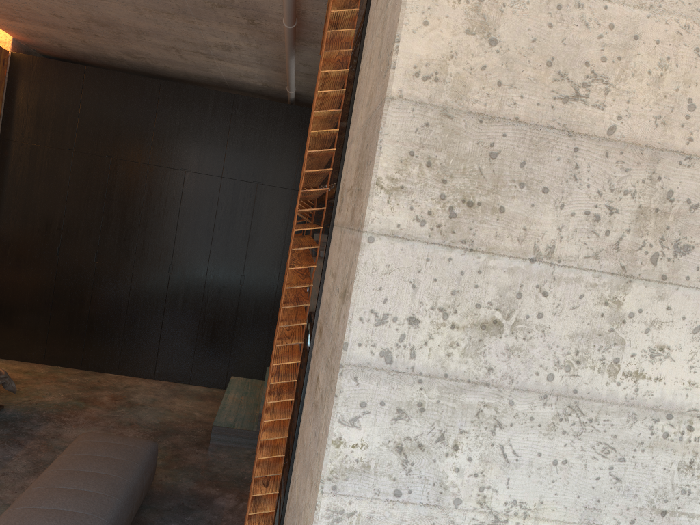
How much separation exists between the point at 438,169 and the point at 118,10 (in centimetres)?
429

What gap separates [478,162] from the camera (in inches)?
35.6

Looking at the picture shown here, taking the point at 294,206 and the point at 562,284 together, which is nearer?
the point at 562,284

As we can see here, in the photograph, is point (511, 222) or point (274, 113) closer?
point (511, 222)

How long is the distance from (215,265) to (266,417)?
4.76 m

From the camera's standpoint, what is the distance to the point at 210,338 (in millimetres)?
6273

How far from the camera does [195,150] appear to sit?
241 inches

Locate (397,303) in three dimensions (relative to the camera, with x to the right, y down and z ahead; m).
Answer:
(0.07, 0.06, 0.91)

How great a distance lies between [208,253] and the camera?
621cm

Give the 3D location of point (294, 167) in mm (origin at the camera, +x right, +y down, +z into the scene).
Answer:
(-572, -971, 6219)

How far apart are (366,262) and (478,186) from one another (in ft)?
0.67

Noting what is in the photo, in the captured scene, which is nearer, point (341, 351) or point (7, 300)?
point (341, 351)

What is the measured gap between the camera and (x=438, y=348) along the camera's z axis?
920 millimetres

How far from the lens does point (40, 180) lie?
6000 millimetres

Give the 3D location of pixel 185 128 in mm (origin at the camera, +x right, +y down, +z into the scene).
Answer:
(-1652, -1349, 6090)

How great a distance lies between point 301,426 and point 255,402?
4195mm

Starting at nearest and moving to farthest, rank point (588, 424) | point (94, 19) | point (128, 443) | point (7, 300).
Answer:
1. point (588, 424)
2. point (128, 443)
3. point (94, 19)
4. point (7, 300)

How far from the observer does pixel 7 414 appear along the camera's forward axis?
4749mm

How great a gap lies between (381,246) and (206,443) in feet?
14.3

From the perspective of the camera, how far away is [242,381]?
621cm

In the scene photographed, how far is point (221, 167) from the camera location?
20.2 ft

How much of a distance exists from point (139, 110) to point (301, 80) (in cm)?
170

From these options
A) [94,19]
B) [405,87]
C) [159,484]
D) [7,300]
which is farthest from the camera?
[7,300]
